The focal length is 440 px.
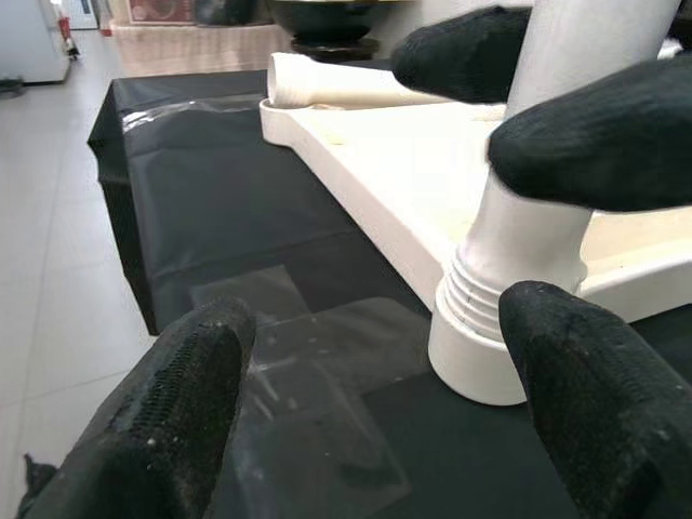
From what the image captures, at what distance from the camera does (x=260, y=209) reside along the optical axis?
0.352 metres

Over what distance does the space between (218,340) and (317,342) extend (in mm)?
164

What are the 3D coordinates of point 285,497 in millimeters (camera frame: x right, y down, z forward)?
(-25, 94, 172)

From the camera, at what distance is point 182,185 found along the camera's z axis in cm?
37.6

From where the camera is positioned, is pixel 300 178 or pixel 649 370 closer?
pixel 649 370

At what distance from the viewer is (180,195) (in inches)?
14.25

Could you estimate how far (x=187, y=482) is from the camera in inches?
2.52

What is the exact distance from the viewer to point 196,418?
0.223 ft

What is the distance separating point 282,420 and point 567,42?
18.0cm

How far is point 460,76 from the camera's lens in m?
0.142

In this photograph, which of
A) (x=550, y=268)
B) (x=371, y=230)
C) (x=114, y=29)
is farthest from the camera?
(x=114, y=29)

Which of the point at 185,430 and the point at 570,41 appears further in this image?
the point at 570,41

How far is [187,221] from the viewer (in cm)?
33.1

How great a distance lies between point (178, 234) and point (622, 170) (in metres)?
0.293

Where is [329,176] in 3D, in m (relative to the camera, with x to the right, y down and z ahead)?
(-0.016, -0.068, 0.359)

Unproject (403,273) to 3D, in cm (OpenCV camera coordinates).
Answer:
(3.4, 0.8, 26.8)

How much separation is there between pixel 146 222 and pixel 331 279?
0.149m

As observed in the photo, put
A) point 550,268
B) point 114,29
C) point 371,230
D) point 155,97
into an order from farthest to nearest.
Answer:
point 114,29 > point 155,97 > point 371,230 > point 550,268

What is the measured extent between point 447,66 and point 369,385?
0.150 meters

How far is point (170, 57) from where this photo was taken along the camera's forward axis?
0.928 meters

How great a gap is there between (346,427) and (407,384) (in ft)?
0.128

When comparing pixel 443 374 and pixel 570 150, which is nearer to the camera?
pixel 570 150

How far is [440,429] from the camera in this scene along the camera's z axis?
0.660 ft
